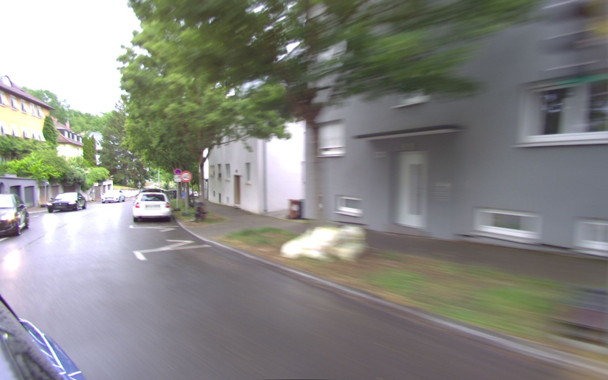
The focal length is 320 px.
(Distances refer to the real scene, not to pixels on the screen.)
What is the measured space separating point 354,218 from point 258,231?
315 cm

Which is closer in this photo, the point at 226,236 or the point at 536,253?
the point at 536,253

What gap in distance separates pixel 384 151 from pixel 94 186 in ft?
161

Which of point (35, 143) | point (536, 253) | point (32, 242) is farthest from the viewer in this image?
point (35, 143)

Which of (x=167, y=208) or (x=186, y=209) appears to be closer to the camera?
(x=167, y=208)

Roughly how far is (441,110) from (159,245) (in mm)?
13425

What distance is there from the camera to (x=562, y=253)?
5812 mm

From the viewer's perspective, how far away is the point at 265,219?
1492cm

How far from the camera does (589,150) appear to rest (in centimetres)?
549

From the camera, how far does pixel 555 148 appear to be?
19.3 ft

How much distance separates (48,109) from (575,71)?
58.0 m

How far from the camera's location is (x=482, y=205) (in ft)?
23.1

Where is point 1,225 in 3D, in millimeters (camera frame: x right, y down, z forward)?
(-10183, 1232, 10809)

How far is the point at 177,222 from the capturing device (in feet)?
49.6

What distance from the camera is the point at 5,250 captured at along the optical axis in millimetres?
8130

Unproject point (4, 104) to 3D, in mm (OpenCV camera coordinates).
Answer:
(-31843, -8877, 34117)

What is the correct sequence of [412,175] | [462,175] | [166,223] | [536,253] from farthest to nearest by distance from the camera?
[166,223] → [412,175] → [462,175] → [536,253]

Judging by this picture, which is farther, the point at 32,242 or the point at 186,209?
the point at 186,209

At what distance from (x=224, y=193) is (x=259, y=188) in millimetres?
10279

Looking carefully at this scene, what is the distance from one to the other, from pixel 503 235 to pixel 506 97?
9.20 ft

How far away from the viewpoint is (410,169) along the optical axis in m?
8.72

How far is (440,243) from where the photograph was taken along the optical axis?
285 inches

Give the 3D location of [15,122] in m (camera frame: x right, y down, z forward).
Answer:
(-32.88, -7.51, 36.62)
